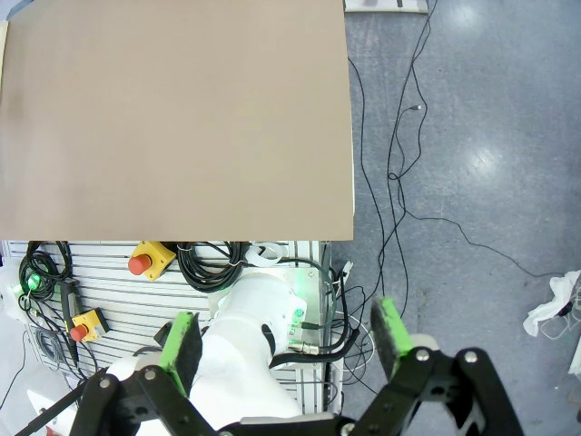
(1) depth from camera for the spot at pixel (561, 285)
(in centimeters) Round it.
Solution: 120
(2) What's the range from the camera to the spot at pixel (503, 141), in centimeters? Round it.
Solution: 118
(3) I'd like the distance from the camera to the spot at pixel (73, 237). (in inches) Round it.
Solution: 22
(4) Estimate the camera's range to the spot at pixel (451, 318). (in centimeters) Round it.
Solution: 136
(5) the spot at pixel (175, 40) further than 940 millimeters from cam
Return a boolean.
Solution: False
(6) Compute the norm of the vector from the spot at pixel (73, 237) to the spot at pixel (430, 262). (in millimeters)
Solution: 1308
